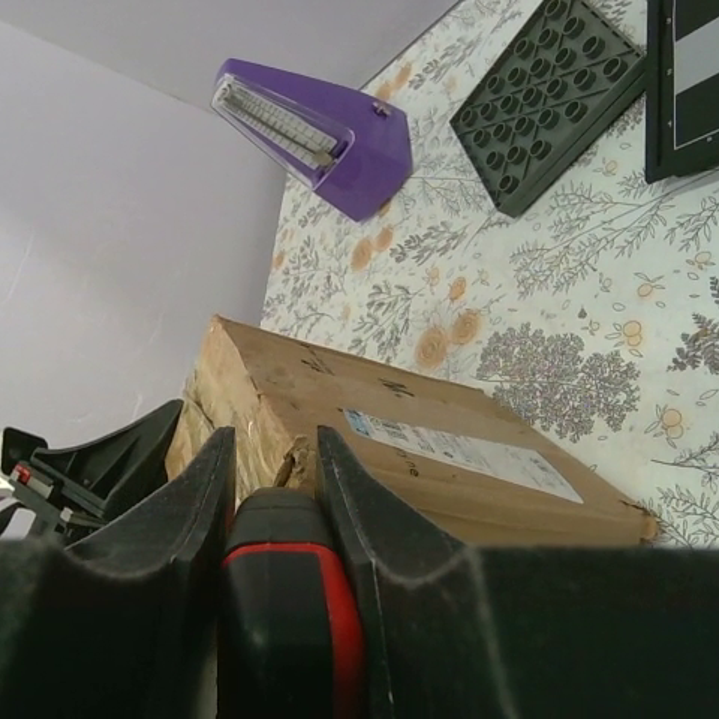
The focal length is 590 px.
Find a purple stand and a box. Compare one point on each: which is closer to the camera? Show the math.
Purple stand: at (369, 171), depth ≈ 59.6 cm
Box: at (442, 445), depth ≈ 27.6 cm
Compare the depths: 27.6 < 59.6
Closer: box
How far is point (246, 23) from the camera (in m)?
0.716
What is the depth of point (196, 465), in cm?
11.5
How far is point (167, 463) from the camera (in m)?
0.379
